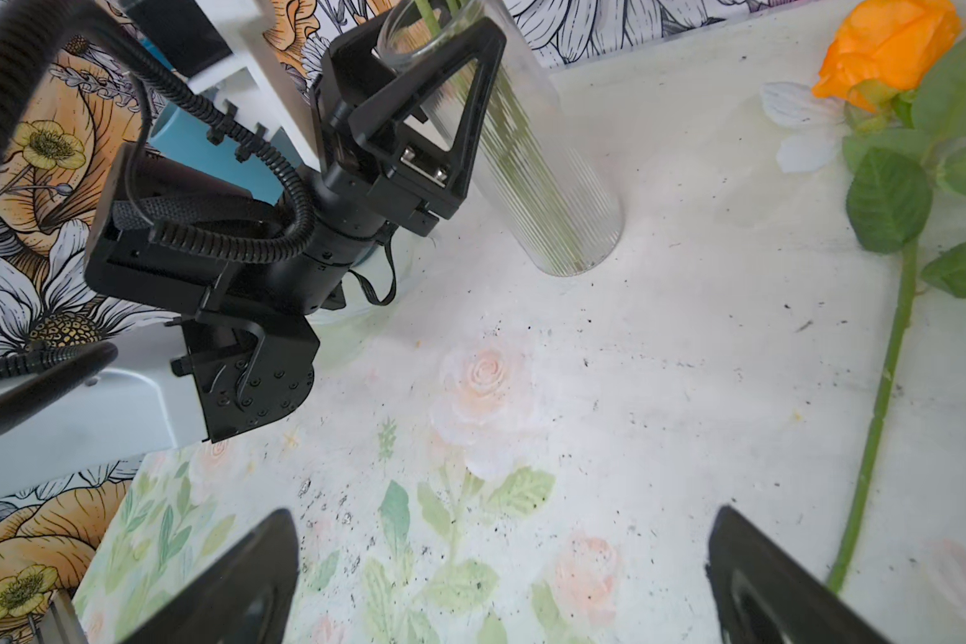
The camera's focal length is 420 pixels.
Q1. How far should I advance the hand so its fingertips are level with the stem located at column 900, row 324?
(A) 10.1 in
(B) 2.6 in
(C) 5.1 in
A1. (C) 5.1 in

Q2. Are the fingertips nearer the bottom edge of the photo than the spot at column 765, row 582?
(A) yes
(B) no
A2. (B) no

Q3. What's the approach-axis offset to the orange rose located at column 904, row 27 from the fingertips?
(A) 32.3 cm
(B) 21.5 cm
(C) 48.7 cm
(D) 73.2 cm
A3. (B) 21.5 cm

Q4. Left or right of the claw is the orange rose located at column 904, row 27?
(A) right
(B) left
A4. (A) right

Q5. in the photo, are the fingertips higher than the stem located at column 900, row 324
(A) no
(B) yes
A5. (A) no

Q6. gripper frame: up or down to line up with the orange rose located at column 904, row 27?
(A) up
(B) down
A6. (A) up

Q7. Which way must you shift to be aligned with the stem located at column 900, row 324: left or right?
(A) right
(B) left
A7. (A) right

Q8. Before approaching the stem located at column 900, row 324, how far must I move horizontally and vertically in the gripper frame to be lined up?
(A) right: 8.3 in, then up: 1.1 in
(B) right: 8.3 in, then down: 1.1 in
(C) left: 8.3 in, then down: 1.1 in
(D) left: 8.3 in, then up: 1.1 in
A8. (B) right: 8.3 in, then down: 1.1 in

